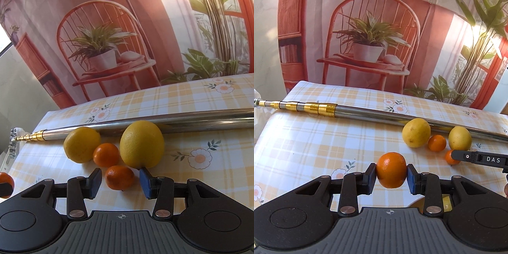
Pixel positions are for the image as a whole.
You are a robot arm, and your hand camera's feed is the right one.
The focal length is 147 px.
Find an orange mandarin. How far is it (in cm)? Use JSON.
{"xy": [391, 168], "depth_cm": 13.8}
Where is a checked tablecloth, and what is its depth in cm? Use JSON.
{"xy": [315, 148], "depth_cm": 24.9}
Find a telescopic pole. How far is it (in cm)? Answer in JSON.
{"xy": [373, 112], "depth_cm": 30.7}
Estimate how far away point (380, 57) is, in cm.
61.1
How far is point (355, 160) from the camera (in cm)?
25.2
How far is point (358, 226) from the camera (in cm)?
4.8
